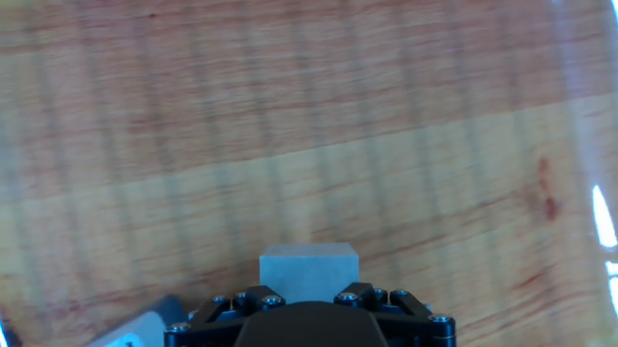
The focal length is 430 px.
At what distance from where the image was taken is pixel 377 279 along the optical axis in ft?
1.150

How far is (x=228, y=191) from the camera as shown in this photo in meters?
0.345

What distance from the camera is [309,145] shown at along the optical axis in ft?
1.132

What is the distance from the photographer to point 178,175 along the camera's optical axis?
34.4 centimetres

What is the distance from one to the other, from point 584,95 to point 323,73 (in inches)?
8.22

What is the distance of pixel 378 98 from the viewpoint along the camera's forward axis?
0.345 metres

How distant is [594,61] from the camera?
348 mm

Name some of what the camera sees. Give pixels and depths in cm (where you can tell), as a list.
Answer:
- box (135, 327): 27.9 cm
- block (308, 270)

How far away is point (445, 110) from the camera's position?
0.346 metres

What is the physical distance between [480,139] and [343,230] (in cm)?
13.1

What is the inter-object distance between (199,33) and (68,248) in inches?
7.77

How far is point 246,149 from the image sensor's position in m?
0.344

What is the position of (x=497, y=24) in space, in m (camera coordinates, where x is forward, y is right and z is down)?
(0.345, 0.146, -0.122)

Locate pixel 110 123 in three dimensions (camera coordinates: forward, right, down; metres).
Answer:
(0.340, -0.157, -0.044)

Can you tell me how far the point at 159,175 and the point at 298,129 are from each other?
0.115 metres
